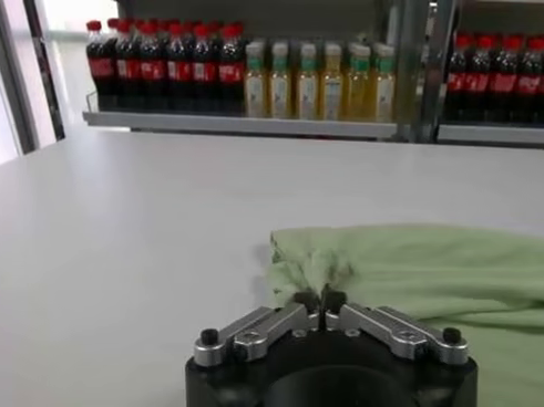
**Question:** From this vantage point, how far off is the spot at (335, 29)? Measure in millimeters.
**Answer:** 1251 millimeters.

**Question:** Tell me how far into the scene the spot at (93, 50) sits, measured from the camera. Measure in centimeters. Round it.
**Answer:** 102 centimeters.

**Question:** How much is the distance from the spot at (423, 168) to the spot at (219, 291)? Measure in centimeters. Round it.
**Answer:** 34 centimeters.

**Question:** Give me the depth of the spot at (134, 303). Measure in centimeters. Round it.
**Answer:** 24 centimeters.

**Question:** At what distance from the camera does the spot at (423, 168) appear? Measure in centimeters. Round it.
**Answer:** 47 centimeters.

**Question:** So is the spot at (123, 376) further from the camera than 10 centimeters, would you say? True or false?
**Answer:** True.

